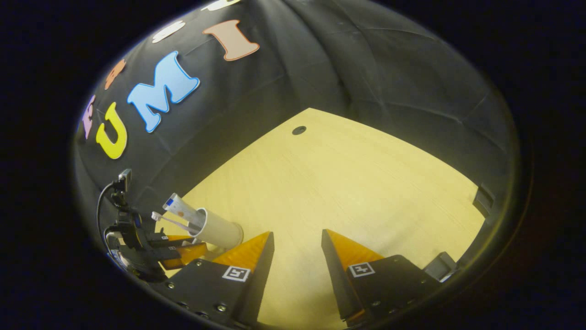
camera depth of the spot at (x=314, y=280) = 17 cm
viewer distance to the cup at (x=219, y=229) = 26 cm
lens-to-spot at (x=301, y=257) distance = 21 cm
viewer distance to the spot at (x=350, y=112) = 62 cm
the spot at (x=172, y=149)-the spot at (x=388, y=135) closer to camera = the spot at (x=388, y=135)
